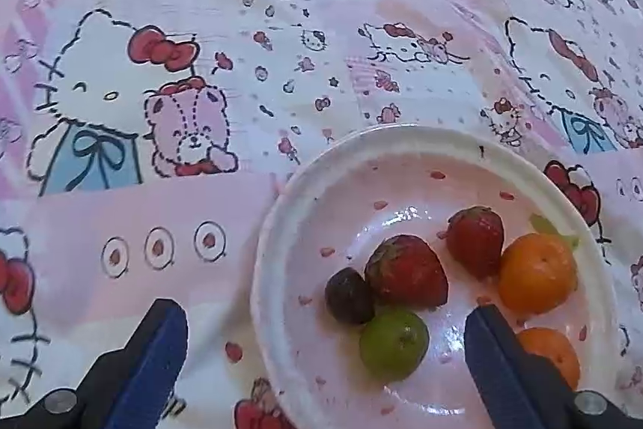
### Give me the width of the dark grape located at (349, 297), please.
Somewhere near 2.2 cm.

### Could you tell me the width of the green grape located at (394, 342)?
I'd estimate 3.3 cm.

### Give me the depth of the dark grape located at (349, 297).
The camera is 20.2 cm from the dark grape located at (349, 297).

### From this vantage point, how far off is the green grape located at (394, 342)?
Roughly 18.6 cm.

